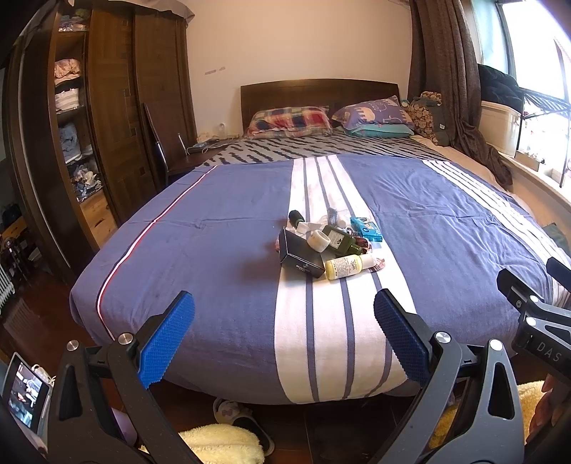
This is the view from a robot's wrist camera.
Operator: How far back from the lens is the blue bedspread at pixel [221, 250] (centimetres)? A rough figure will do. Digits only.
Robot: 43
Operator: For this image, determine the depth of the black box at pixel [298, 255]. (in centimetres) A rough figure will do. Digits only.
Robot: 32
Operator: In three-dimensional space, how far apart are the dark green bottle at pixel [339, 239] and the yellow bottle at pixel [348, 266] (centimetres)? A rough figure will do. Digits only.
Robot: 7
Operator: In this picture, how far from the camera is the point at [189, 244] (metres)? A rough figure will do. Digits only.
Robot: 0.45
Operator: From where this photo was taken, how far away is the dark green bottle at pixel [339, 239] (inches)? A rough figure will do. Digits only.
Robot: 15
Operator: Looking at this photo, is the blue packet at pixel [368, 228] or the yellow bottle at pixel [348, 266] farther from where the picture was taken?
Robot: blue packet
